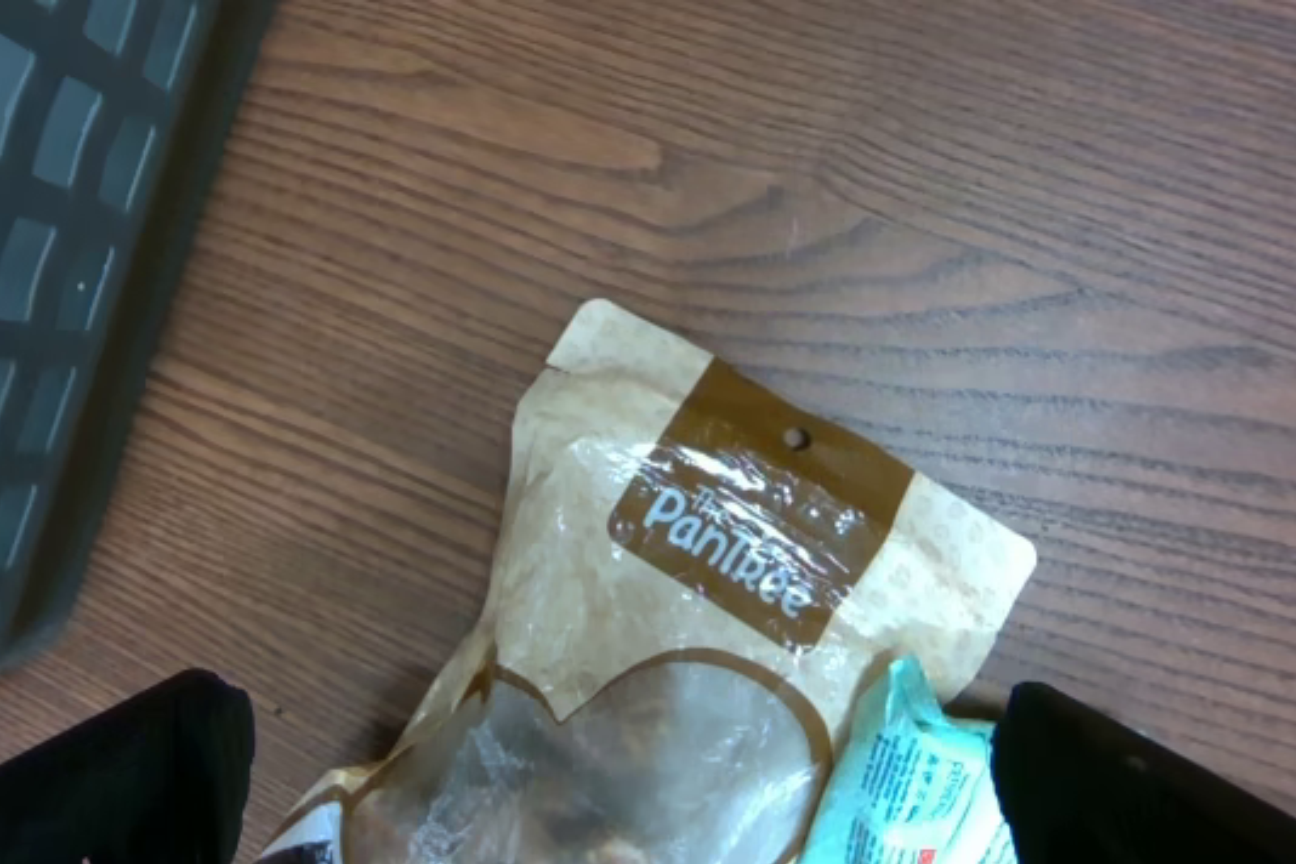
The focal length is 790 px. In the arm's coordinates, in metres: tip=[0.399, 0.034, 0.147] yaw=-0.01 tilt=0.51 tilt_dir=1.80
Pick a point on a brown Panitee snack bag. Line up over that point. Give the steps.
Brown Panitee snack bag: at (734, 559)
Where the gripper would land: (669, 577)
Gap right in the image ≈ 0.018 m
Gap up in the image ≈ 0.005 m
Image right, in the arm's axes = (cos(yaw), sin(yaw)) = (cos(-0.01), sin(-0.01)) = (1.000, -0.010)
Image up, in the arm's axes = (-sin(yaw), cos(yaw)) = (0.010, 1.000)
Move = gap right × image right + gap up × image up = 0.018 × (1.000, -0.010) + 0.005 × (0.010, 1.000) = (0.018, 0.005) m
New position = tip + move = (0.399, 0.034) + (0.018, 0.005) = (0.417, 0.039) m
Length of the move = √(0.018² + 0.005²) = 0.019 m
Already lined up (within 0.02 m)? 0.019 < 0.02, so yes
